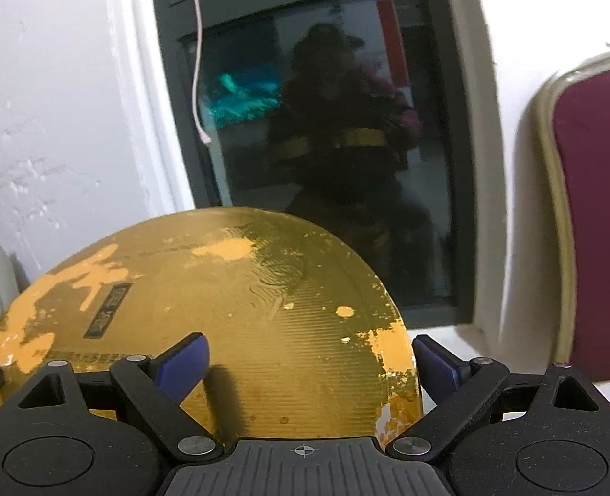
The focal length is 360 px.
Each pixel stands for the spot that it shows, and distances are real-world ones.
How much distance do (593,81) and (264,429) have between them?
49.3 centimetres

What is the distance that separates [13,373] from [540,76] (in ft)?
1.907

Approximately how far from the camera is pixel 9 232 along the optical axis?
651mm

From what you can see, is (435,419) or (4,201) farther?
(4,201)

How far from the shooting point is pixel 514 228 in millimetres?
434

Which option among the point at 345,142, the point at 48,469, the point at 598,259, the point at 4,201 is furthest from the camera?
the point at 4,201

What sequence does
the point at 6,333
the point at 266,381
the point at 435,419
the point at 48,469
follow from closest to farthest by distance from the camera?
the point at 48,469 → the point at 435,419 → the point at 266,381 → the point at 6,333

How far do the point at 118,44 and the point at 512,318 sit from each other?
0.734 meters

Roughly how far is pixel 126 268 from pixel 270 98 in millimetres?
431

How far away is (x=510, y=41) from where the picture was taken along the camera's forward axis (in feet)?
1.128

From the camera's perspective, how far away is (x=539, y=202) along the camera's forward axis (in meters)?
0.401

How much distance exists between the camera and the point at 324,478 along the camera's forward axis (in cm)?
4.9

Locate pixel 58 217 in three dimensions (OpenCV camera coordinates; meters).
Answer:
(-0.481, -0.062, 0.594)

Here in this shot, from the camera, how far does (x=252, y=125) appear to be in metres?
0.574

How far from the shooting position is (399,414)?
4.07 inches

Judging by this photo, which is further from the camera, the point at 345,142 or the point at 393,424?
the point at 345,142

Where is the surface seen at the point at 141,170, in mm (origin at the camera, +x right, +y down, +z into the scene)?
(-254, -121, 518)

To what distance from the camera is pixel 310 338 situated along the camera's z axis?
13.6 centimetres

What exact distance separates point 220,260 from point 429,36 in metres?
0.473

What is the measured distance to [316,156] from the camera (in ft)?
1.892

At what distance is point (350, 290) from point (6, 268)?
774 millimetres

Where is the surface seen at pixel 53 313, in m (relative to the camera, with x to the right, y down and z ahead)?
(-0.160, 0.040, 0.189)

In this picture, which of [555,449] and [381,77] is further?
[381,77]
